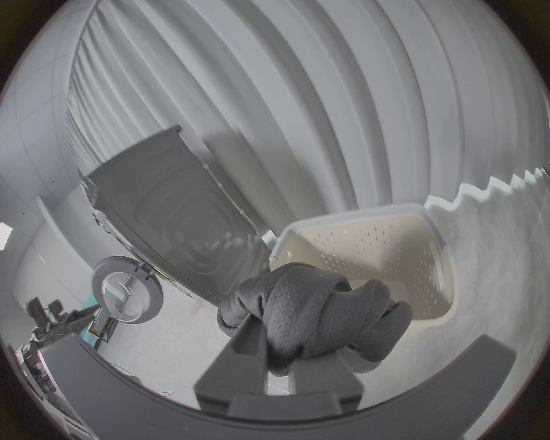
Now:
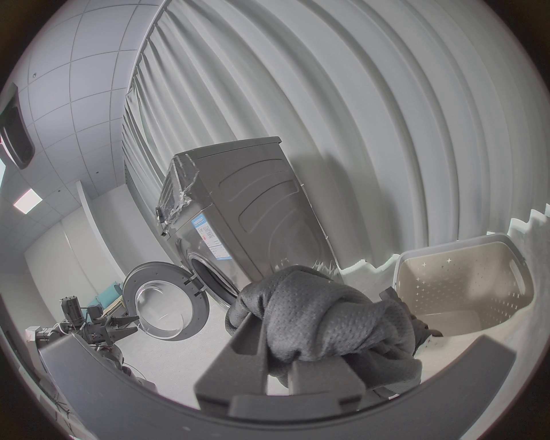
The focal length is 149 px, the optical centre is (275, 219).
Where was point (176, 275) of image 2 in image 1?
[127, 264]
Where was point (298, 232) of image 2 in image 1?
[198, 213]
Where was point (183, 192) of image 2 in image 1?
[91, 206]
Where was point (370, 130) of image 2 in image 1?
[273, 99]
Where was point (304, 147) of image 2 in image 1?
[215, 126]
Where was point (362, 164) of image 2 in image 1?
[271, 136]
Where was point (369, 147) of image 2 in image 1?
[277, 117]
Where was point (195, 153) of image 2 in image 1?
[94, 173]
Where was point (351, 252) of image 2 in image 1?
[278, 223]
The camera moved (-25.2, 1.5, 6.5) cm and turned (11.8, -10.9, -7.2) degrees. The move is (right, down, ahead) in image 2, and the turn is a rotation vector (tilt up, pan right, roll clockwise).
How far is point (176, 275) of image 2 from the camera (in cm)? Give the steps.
Same point in image 1: (127, 264)
Lens distortion: too large to triangulate
Depth by eye ~ 59.3 cm
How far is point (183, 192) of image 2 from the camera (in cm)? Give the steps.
Same point in image 1: (91, 206)
Lens distortion: too large to triangulate
Depth by eye ~ 25.0 cm
